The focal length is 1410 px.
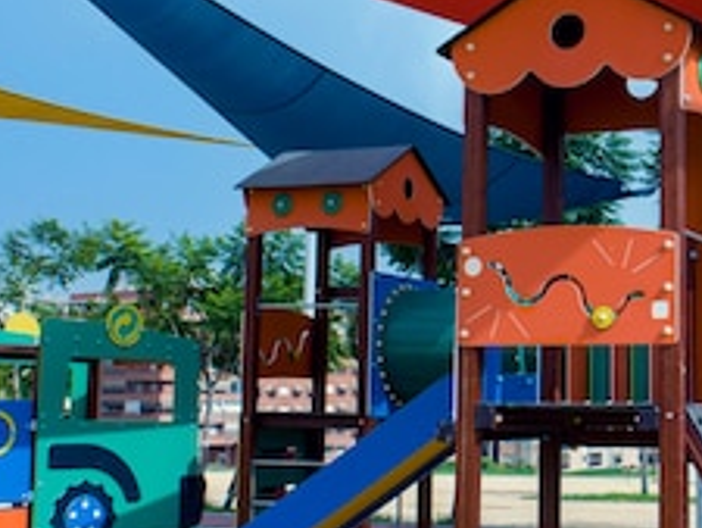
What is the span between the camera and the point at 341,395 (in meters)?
48.7

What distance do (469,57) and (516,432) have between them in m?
1.77

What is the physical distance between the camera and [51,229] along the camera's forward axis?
4518 cm

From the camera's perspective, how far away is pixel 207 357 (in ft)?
104

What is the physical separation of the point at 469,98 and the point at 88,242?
104ft

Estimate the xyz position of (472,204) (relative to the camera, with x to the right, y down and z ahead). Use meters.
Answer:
(0.56, -0.27, 6.52)

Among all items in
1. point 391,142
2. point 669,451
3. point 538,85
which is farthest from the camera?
point 391,142

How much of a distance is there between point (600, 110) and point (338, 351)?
63.5 feet

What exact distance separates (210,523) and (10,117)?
20.2ft

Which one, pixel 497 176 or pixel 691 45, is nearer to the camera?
pixel 691 45

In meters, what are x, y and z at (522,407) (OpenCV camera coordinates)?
(0.78, 0.65, 6.37)

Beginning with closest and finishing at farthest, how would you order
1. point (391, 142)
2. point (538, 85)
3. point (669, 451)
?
point (669, 451)
point (538, 85)
point (391, 142)

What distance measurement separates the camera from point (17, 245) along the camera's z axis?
153 ft

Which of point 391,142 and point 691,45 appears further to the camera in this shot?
point 391,142

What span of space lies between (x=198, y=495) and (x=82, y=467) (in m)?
1.40

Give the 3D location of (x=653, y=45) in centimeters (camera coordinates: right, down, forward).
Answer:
(134, -97, 612)

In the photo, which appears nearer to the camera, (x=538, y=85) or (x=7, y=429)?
(x=538, y=85)

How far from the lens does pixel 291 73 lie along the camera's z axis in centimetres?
1442

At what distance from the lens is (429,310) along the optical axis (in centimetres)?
1046

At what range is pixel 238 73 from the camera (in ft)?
47.4

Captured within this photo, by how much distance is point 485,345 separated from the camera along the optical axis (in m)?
6.30

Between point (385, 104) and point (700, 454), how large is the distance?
957 cm

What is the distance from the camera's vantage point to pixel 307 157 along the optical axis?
12112mm
